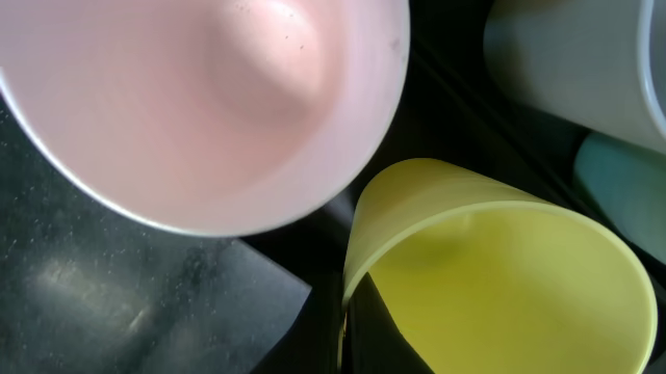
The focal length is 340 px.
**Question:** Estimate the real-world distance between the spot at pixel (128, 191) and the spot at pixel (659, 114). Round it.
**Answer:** about 0.11 m

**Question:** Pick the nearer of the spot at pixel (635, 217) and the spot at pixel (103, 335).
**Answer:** the spot at pixel (635, 217)

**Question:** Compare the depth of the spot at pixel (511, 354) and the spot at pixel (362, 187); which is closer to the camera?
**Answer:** the spot at pixel (511, 354)

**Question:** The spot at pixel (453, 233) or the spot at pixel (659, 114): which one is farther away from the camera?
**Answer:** the spot at pixel (453, 233)

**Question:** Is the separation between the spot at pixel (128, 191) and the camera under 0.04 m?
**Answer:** nope

